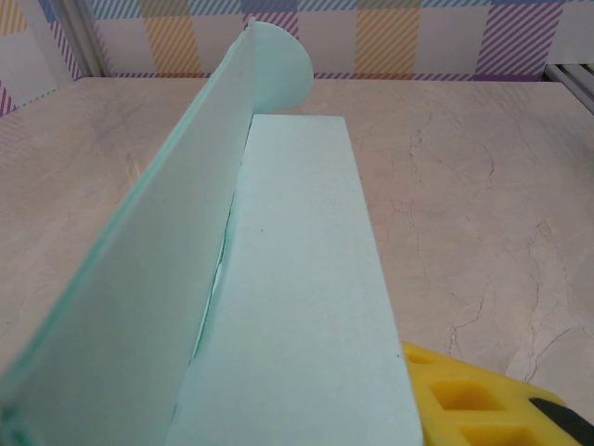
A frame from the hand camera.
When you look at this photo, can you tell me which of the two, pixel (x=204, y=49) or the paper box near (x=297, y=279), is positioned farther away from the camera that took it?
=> Pixel (x=204, y=49) is farther.
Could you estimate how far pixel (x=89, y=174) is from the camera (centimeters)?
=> Estimated at 34.3 cm.
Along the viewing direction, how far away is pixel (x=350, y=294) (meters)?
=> Looks like 0.074 m.
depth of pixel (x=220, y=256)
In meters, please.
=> 0.084 m or so.
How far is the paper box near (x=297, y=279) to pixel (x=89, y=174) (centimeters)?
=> Estimated: 33.4 cm.
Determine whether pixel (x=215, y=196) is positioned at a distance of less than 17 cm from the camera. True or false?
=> true
